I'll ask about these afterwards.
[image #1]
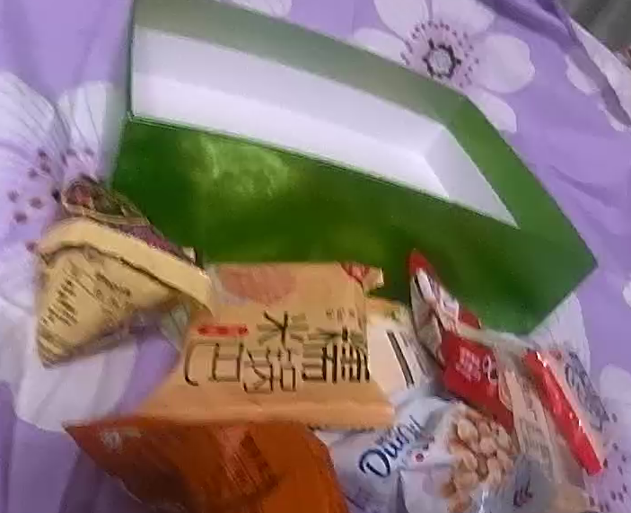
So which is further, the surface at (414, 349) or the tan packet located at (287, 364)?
the surface at (414, 349)
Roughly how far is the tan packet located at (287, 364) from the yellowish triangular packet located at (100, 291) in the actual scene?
about 6.2 cm
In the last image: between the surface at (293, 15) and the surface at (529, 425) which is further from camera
the surface at (293, 15)
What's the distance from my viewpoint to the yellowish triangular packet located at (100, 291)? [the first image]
about 16.0 cm
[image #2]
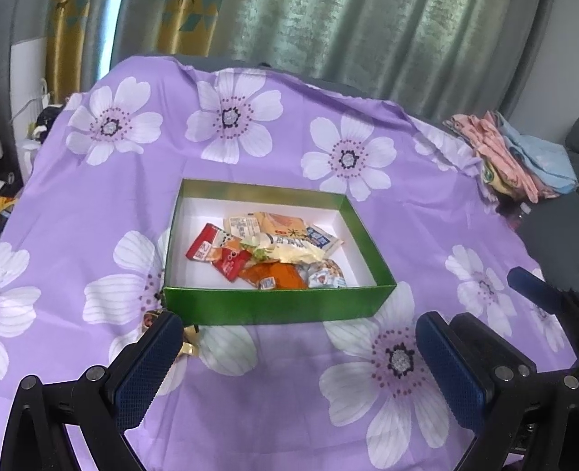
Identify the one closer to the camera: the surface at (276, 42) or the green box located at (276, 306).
the green box located at (276, 306)
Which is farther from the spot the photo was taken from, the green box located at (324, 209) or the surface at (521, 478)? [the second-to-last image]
the green box located at (324, 209)
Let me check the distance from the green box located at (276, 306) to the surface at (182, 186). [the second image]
about 21.4 cm
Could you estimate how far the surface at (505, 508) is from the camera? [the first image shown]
about 16.6 cm
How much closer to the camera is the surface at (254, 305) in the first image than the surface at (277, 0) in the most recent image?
53.8 cm
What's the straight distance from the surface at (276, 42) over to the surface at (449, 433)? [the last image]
about 116.6 cm
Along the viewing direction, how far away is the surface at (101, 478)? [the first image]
about 14.7 cm
